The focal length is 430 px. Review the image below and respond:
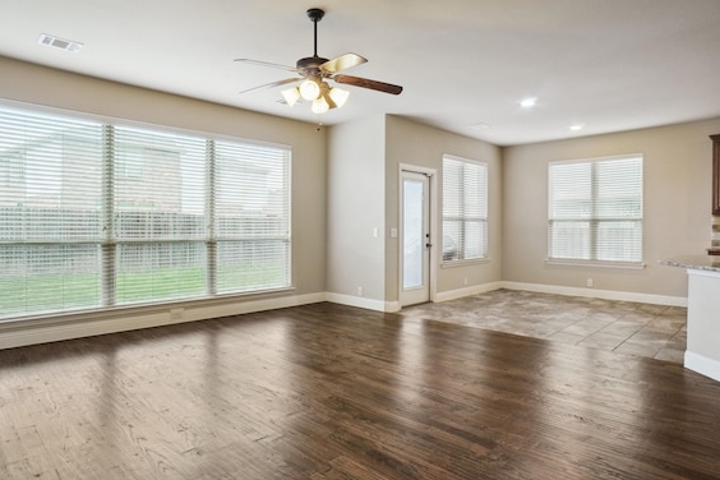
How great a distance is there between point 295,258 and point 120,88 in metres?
3.20

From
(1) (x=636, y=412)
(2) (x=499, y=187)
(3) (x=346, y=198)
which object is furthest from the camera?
(2) (x=499, y=187)

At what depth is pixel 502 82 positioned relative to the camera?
15.8ft

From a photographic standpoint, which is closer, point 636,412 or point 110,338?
point 636,412

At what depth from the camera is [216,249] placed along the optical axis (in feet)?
19.1

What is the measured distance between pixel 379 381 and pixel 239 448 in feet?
4.44

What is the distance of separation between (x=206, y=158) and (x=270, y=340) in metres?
2.63

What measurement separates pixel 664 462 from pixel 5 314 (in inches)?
217

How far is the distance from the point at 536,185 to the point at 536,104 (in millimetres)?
2979

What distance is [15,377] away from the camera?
3467mm

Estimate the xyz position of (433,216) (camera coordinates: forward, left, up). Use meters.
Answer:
(7.05, -1.20, 0.38)

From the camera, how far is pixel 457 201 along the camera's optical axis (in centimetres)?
767

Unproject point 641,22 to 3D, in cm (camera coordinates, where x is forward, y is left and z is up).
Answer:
(339, -219, 169)

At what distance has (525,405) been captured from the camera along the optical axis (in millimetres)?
2989

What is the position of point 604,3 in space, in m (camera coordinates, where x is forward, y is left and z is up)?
(3.11, -1.74, 1.69)

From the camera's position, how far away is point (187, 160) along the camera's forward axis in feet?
18.1

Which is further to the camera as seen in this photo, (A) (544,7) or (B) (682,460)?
(A) (544,7)

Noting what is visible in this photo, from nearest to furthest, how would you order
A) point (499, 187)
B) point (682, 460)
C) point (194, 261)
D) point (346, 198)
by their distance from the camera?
point (682, 460) < point (194, 261) < point (346, 198) < point (499, 187)

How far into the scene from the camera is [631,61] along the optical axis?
13.7 ft

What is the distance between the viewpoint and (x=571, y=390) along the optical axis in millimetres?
3290

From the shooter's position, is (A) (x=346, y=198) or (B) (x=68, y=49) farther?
(A) (x=346, y=198)

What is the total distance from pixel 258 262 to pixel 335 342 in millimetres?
2272

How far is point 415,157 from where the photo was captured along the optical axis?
667 centimetres
